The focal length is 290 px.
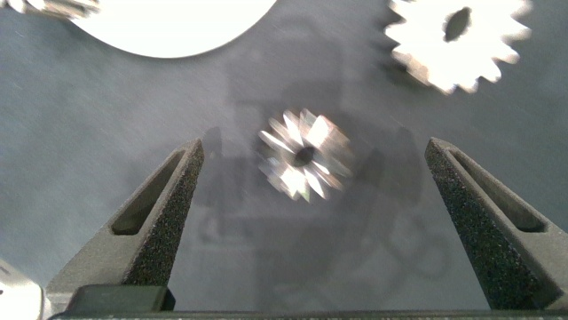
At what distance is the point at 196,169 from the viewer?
115 mm

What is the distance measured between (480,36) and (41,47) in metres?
0.210

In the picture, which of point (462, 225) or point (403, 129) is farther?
point (403, 129)

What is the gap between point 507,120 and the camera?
15.0 cm

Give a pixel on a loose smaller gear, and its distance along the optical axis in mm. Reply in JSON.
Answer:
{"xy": [305, 153], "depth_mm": 139}

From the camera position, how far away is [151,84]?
153 mm

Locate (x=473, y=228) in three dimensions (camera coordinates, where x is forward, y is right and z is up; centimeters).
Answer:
(9.0, 5.8, -2.2)

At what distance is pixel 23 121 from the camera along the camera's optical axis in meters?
0.163

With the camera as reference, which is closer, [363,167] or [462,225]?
[462,225]

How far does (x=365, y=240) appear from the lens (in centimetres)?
17.6

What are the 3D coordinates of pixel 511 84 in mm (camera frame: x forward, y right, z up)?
(145, 113, 39)

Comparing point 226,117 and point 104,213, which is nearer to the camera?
point 226,117

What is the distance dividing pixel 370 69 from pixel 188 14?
0.093m

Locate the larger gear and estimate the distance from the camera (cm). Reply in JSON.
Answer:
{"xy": [457, 40], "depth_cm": 11.5}

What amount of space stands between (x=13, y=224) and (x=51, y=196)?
36 mm

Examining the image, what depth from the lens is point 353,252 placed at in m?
0.179

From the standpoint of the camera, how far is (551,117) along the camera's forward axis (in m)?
0.149

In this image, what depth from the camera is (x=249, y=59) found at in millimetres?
147

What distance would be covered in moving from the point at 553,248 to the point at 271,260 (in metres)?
0.142
